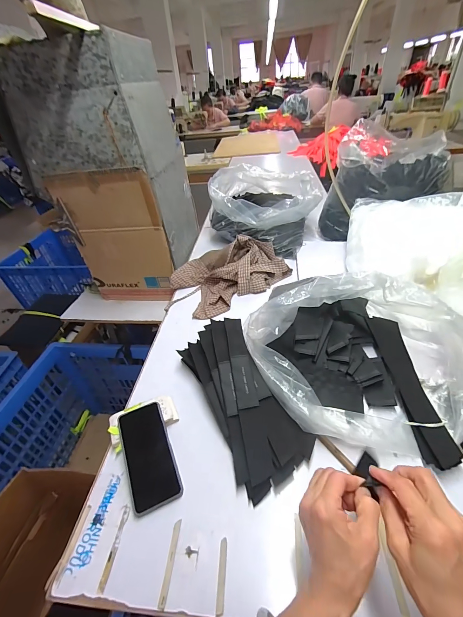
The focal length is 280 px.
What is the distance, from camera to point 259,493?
0.43m

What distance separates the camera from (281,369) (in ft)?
1.76

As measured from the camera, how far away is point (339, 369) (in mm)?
558

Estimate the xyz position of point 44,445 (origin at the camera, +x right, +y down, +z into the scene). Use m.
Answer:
(-0.747, 0.544, 1.103)

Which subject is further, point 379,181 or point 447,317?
point 379,181

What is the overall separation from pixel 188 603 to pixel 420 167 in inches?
43.14

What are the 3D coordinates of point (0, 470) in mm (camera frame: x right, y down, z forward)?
(-751, 527, 901)

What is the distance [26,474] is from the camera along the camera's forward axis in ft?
2.51

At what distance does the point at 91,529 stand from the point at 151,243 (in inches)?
26.59

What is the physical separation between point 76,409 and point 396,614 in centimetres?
135.2

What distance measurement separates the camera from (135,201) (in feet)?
2.47

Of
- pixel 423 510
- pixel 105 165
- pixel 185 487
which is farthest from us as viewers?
pixel 105 165

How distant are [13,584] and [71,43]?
1356 mm

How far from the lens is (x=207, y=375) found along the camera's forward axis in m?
0.56

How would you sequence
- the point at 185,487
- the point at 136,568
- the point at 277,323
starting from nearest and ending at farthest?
the point at 136,568
the point at 185,487
the point at 277,323

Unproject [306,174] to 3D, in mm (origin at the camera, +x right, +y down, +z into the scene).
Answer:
(294, -525, 1086)

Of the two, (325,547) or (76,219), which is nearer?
(325,547)

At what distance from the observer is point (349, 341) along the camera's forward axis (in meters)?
0.57

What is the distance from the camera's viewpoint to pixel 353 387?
1.767 ft

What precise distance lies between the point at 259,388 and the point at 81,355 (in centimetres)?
95.2

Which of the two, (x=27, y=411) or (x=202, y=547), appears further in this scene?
(x=27, y=411)

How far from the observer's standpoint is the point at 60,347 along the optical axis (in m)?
1.13

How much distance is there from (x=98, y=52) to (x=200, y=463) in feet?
2.81
